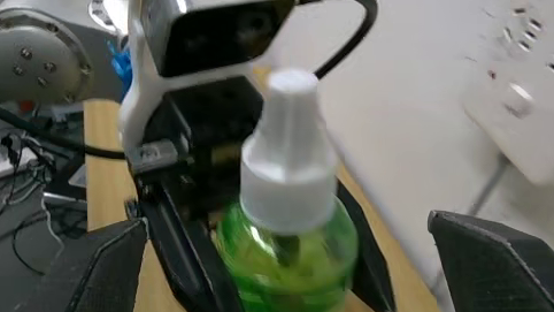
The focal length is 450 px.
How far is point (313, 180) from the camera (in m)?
0.11
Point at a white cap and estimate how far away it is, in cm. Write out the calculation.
Position in the image: (290, 158)
Edges: (243, 149), (335, 154)
Size in pixels = √((335 − 243)² + (154 − 149)²) = 92 px
Actual size ≈ 2.4 cm
Distance from the camera = focal length × actual size ÷ size in pixels = 450 × 2.4 ÷ 92 = 11.7 cm
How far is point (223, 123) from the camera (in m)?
0.17
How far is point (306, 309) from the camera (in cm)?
13.5
